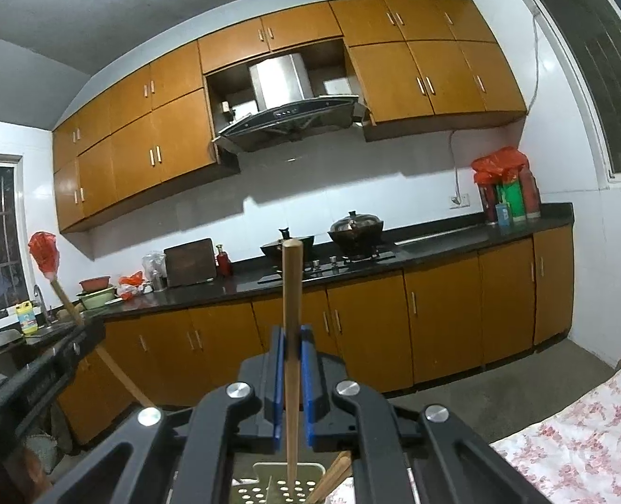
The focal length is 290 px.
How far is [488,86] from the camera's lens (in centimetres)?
136.1

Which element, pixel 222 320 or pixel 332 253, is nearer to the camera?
pixel 222 320

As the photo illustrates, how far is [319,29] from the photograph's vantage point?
56.14 inches

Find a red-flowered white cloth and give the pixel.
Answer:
[584, 455]

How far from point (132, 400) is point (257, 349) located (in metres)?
1.192

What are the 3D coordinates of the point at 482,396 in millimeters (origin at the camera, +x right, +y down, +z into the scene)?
(917, 742, 1175)

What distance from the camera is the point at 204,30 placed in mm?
1513

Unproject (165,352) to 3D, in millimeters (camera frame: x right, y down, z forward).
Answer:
(-882, 609, 1523)

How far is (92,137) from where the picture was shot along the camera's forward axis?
64.66 inches

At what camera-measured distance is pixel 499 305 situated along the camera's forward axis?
130.6 centimetres

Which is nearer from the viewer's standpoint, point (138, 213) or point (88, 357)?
point (88, 357)

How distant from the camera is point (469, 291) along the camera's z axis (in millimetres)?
1318

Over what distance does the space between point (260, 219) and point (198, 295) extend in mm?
699

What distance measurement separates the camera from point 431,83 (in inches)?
55.39

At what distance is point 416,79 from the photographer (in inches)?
55.71

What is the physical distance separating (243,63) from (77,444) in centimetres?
267.2

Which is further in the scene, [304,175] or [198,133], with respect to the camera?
[304,175]

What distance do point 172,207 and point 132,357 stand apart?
1161mm
